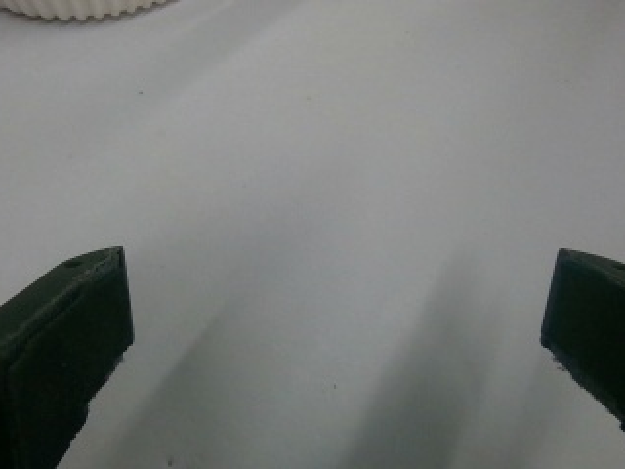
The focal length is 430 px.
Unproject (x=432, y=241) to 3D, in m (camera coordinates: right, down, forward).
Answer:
(0.040, 0.002, 0.143)

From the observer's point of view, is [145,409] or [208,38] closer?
[145,409]

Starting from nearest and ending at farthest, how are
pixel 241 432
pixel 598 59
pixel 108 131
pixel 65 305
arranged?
pixel 65 305, pixel 241 432, pixel 108 131, pixel 598 59

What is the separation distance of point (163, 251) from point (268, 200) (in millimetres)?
39

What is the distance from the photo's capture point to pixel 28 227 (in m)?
0.131

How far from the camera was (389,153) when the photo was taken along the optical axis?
0.163 m

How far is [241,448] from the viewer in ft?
0.344

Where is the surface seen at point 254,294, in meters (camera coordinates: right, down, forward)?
(-0.017, 0.018, 0.127)

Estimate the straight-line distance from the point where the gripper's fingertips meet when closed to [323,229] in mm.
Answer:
29

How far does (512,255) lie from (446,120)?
64mm

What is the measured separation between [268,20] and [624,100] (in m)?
0.167

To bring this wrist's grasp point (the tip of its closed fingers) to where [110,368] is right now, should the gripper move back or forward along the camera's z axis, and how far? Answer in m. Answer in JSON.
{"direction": "back", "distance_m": 0.035}

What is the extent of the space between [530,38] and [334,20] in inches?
3.87

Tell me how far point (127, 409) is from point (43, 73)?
0.461ft

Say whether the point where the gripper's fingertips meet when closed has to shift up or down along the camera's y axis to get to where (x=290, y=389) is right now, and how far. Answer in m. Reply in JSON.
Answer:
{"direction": "down", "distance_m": 0.034}

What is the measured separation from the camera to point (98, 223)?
0.440 ft

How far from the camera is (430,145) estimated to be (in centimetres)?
16.7

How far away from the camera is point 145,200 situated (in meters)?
0.141

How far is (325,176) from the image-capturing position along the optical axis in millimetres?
153

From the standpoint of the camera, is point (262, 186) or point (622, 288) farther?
point (262, 186)

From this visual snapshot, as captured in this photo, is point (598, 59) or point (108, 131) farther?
point (598, 59)

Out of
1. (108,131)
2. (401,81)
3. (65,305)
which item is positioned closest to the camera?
(65,305)

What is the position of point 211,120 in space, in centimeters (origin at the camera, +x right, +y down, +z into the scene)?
(-3.9, -4.4, 16.3)

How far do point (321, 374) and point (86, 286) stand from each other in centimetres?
6.8

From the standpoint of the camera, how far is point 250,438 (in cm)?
10.6

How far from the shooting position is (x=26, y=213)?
0.438 ft

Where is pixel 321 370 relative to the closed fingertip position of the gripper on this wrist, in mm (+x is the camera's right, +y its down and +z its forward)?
(-4, 30, 3)
